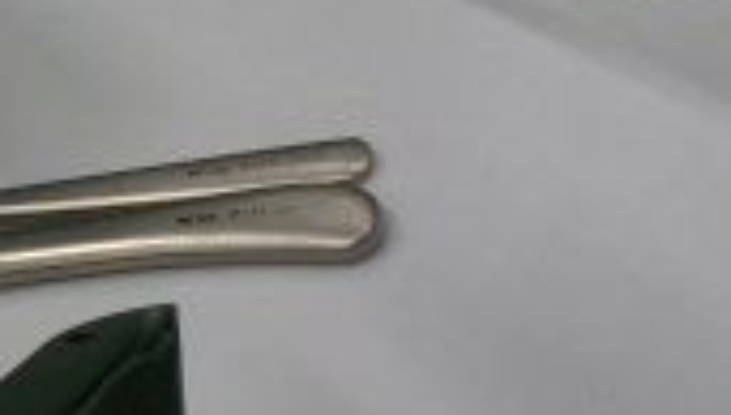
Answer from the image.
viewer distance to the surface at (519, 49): 21.6 centimeters
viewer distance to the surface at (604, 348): 15.4 centimeters
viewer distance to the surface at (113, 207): 20.0 centimeters
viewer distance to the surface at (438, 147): 19.8 centimeters
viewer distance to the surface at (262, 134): 21.1 centimeters
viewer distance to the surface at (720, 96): 19.2 centimeters
